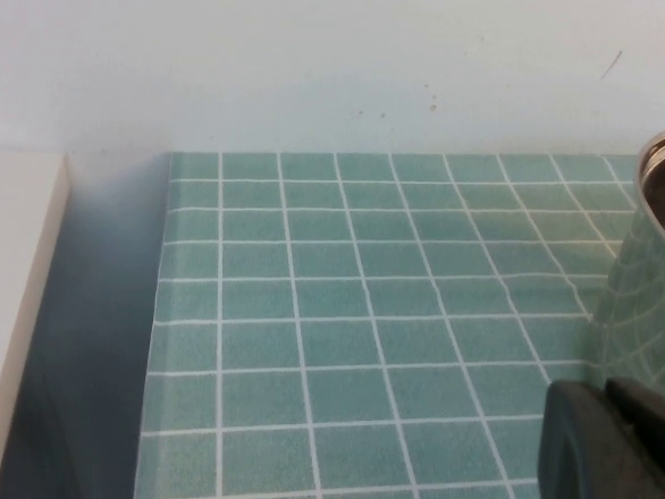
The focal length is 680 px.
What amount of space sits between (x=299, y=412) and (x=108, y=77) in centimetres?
35.0

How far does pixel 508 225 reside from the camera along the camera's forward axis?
597 millimetres

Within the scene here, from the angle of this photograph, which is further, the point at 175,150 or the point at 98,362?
the point at 98,362

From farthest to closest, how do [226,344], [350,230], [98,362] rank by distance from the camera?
[98,362] > [350,230] > [226,344]

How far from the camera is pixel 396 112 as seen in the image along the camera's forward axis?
0.650 m

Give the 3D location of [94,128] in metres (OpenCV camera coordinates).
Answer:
(-0.213, -0.109, 0.620)

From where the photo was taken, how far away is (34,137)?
2.029 feet

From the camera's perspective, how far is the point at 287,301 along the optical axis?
19.33 inches

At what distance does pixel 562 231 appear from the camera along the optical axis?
59.4 centimetres

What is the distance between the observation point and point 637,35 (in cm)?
63.1

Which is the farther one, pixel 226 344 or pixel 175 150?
pixel 175 150

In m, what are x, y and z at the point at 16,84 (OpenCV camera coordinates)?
(-0.267, -0.140, 0.586)

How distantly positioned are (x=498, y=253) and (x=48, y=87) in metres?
0.405

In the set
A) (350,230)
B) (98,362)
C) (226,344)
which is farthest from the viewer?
(98,362)

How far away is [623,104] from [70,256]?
22.40 inches

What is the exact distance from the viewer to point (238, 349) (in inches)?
17.61

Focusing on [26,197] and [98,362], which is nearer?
[26,197]

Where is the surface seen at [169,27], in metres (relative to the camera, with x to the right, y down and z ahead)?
(-0.134, -0.183, 0.570)

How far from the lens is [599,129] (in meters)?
0.692

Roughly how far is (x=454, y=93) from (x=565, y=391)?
1.870 feet

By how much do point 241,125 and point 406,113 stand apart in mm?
156

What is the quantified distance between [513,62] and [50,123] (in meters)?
0.419

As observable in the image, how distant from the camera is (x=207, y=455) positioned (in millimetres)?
380
